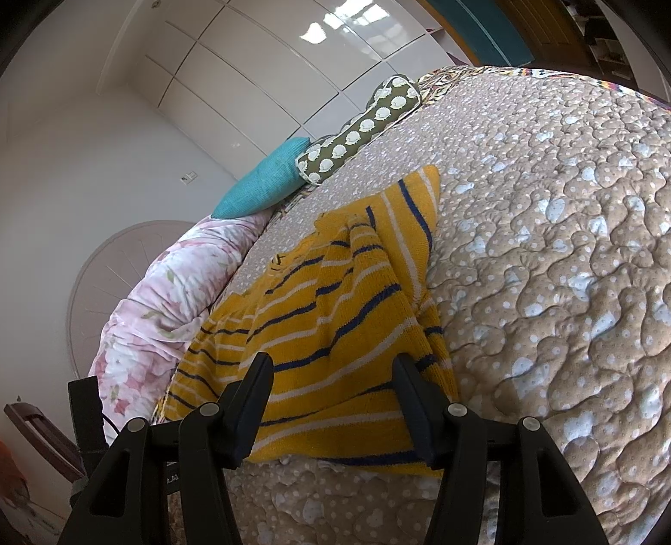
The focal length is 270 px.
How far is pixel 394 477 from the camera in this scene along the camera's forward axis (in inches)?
3.55

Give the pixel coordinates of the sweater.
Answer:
(337, 336)

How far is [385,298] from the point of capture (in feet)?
0.46

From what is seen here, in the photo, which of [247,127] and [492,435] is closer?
[492,435]

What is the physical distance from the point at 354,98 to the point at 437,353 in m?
2.16

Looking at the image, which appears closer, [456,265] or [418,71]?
[456,265]

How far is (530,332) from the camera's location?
91 mm

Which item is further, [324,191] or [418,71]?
[418,71]

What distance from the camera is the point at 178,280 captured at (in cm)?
67.2

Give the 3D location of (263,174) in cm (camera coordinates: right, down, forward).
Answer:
(-23.4, -32.2, 79.8)

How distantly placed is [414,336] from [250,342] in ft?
0.50

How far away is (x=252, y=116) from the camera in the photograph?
191.1 centimetres

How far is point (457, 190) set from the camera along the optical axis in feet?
0.68

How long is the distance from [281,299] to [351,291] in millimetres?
75

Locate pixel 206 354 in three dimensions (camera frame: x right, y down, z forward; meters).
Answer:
(-0.178, 0.110, 0.320)

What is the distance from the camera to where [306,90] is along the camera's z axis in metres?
1.73

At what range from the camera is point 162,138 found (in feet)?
6.00

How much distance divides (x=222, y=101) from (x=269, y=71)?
0.51 metres
